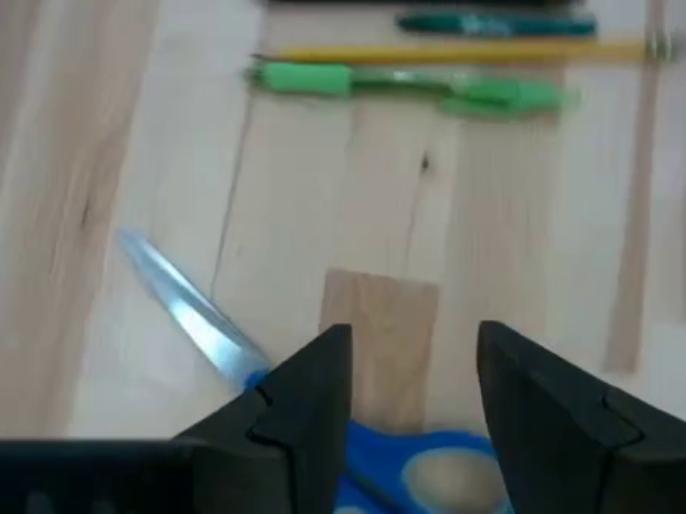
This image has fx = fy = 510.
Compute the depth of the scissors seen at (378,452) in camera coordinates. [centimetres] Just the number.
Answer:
19.1
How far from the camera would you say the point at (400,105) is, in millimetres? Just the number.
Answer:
214
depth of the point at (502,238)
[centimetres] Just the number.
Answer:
20.9
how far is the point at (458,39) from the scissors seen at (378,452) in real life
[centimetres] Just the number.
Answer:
17.5
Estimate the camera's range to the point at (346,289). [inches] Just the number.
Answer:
8.0
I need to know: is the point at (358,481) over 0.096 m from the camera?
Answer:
yes
